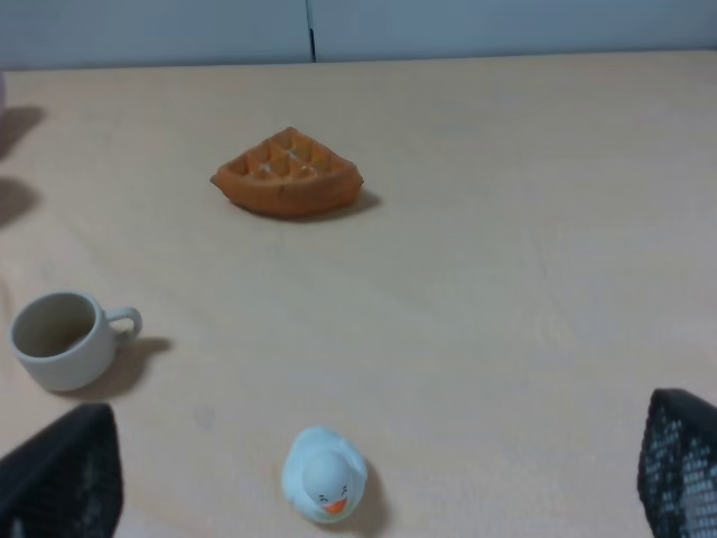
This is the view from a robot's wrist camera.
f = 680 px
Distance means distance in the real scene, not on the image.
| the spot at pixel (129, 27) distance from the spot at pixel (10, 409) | 393mm |
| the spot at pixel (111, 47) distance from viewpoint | 672mm |
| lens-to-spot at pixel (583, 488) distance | 386mm |
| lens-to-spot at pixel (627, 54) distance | 665mm |
